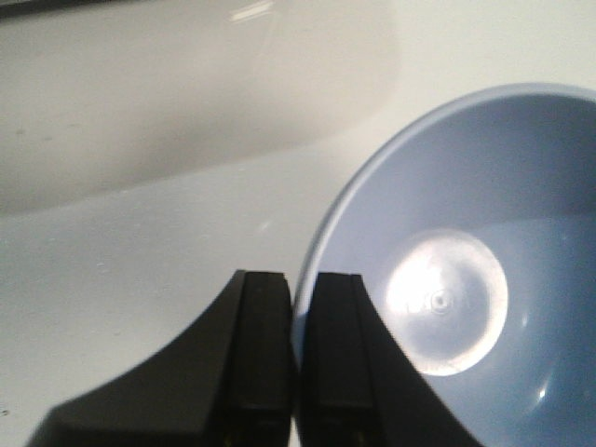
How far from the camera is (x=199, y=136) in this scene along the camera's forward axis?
242 mm

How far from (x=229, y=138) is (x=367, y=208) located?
0.416 ft

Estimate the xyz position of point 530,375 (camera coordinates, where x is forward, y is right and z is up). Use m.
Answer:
(0.159, 0.080, -0.060)

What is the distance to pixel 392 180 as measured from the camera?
0.451 ft

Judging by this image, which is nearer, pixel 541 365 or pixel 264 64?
pixel 541 365

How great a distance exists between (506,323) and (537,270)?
0.071ft

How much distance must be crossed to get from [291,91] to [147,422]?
214mm

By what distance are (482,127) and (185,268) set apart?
0.159 meters

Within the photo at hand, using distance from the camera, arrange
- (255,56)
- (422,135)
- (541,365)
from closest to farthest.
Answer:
(422,135)
(541,365)
(255,56)

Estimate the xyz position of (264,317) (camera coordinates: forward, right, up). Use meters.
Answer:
(0.095, -0.007, -0.024)

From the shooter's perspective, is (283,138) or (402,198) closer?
(402,198)

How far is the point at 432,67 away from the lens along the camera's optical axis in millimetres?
272

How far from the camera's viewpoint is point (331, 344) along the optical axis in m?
0.086

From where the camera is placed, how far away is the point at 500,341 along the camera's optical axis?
0.531ft

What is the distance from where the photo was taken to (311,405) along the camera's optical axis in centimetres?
7.4

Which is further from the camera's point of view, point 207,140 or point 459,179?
point 207,140

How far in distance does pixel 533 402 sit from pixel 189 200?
173mm

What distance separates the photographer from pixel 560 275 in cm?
16.0

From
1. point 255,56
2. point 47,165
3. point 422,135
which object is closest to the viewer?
point 422,135

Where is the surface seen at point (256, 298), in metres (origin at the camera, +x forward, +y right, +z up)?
(0.102, -0.009, -0.021)

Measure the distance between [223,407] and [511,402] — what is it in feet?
0.410

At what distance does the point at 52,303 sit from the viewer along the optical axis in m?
0.221

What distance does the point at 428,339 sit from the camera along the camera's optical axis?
0.158 m
